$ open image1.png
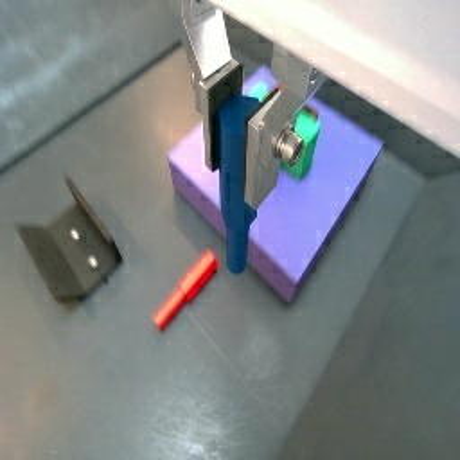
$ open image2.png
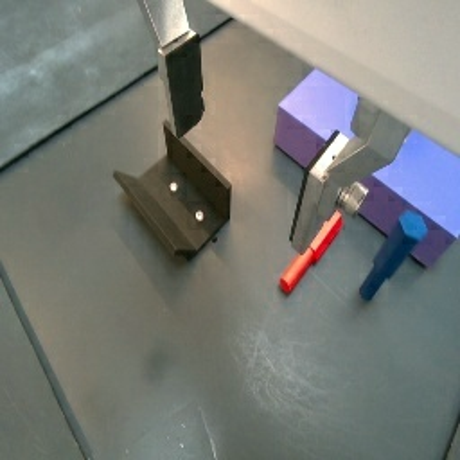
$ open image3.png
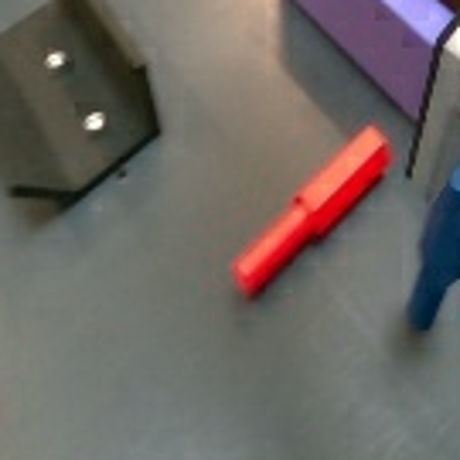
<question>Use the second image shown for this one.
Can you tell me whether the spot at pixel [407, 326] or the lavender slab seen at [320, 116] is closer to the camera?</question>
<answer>The spot at pixel [407, 326]</answer>
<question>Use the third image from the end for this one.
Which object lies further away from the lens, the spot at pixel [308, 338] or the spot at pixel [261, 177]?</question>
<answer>The spot at pixel [308, 338]</answer>
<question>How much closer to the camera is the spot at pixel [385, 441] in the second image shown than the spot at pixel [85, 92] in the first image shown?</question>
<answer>28.9 cm</answer>
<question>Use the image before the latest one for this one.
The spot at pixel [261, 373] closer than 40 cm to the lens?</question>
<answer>Yes</answer>
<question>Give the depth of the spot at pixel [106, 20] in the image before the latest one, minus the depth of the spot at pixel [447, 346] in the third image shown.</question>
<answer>18.6 cm</answer>
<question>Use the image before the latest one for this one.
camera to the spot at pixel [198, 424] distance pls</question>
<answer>About 25.9 cm</answer>
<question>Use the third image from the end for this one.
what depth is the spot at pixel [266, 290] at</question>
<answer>About 38.3 cm</answer>
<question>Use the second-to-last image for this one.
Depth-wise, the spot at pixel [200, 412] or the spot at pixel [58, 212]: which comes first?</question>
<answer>The spot at pixel [200, 412]</answer>
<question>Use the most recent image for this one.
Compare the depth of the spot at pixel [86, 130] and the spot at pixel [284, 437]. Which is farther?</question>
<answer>The spot at pixel [86, 130]</answer>
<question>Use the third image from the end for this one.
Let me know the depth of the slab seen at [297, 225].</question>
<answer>About 36.1 cm</answer>
